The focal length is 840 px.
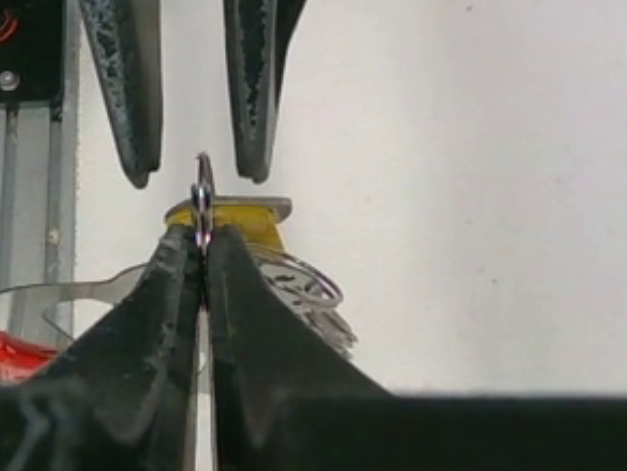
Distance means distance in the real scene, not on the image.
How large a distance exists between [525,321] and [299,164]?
0.164m

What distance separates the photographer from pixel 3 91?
533 millimetres

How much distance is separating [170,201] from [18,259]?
101mm

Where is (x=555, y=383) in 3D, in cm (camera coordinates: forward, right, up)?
(50.5, 13.5, -8.3)

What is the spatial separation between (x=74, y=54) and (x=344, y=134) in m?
0.193

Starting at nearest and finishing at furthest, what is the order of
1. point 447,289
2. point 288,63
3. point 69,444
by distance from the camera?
point 69,444 < point 447,289 < point 288,63

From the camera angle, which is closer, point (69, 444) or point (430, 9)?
point (69, 444)

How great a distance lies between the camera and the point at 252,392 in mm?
78

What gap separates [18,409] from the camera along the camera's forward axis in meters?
0.033

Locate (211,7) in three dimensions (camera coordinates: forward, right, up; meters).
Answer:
(0.571, -0.071, 0.160)

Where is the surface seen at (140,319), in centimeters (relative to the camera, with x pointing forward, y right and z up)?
(9.8, -2.0, -1.0)

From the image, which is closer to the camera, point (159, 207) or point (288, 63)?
point (159, 207)

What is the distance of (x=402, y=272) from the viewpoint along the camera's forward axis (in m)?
0.519

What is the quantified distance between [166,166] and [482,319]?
0.701 ft

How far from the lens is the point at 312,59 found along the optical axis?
56.3 centimetres

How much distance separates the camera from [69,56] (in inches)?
21.67

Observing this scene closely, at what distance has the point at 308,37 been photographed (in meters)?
0.568

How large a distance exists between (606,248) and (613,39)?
5.95 inches

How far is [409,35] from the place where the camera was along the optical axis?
574mm

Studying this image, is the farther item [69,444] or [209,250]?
[209,250]

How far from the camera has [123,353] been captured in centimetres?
8.8

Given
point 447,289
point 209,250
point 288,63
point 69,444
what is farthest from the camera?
point 288,63

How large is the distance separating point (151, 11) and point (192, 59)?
417 millimetres
